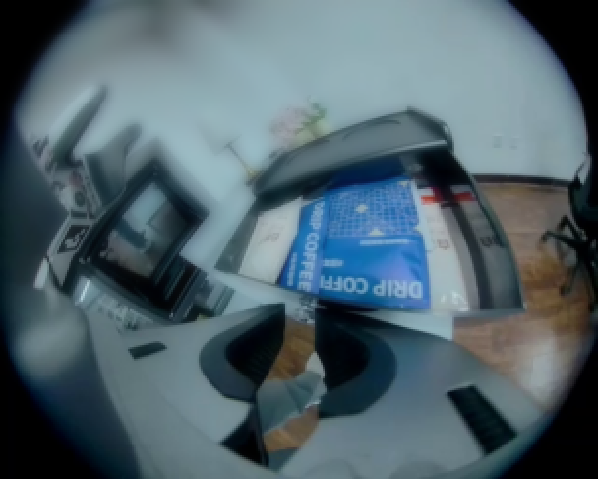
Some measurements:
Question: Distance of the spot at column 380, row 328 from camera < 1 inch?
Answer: No

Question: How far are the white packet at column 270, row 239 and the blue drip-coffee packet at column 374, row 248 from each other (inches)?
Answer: 4.0 inches

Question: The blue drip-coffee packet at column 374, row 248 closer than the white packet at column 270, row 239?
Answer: Yes

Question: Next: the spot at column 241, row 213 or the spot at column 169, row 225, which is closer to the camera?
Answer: The spot at column 241, row 213

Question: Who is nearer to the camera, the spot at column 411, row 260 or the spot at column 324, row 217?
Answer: The spot at column 411, row 260

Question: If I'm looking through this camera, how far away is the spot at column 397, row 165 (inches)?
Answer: 4.2 inches

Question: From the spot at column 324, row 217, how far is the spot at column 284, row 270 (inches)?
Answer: 2.4 inches

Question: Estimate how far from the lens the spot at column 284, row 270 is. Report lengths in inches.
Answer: 5.0 inches

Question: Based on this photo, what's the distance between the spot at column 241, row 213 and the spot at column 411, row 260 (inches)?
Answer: 17.3 inches

